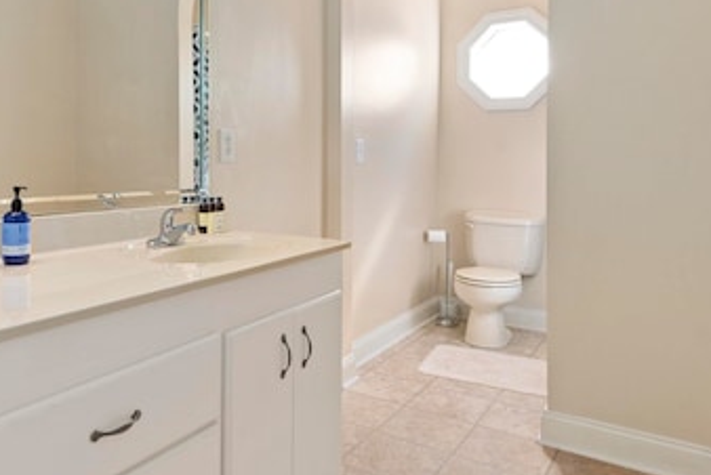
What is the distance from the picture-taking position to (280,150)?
2.29 metres

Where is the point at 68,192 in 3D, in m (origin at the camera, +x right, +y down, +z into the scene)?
(-0.78, -0.12, 1.41)

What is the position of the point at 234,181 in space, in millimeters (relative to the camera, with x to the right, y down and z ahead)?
(-460, -207, 2035)

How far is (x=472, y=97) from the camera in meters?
3.82

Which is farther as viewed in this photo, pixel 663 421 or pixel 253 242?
pixel 663 421

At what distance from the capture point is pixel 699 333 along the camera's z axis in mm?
2107

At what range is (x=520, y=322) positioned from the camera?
3.80 meters

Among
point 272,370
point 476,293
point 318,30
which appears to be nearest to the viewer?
point 272,370

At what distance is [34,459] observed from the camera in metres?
0.77

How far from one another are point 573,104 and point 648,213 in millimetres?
453

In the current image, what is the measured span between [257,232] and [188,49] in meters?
0.70

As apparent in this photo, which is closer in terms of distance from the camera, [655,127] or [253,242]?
[253,242]

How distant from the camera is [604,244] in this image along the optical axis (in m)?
2.19

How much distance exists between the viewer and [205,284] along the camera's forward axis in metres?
1.10

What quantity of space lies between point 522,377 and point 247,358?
80.4 inches

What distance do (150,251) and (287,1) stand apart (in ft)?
4.30

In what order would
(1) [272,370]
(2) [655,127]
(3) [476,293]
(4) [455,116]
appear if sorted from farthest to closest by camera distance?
(4) [455,116] → (3) [476,293] → (2) [655,127] → (1) [272,370]

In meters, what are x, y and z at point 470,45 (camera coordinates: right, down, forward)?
(0.69, -1.23, 3.80)

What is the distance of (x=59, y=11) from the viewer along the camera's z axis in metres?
1.36

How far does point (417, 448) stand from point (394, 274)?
133 cm

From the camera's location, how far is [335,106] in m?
2.58

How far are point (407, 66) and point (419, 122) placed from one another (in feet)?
1.24

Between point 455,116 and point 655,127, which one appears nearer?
point 655,127
